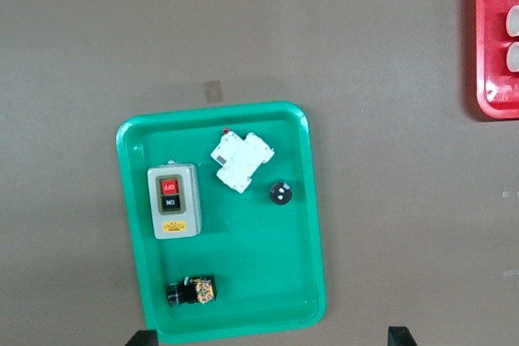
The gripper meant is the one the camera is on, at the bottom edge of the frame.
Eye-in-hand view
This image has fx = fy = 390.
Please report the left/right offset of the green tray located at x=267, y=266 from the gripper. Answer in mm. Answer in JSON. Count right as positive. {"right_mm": -40}
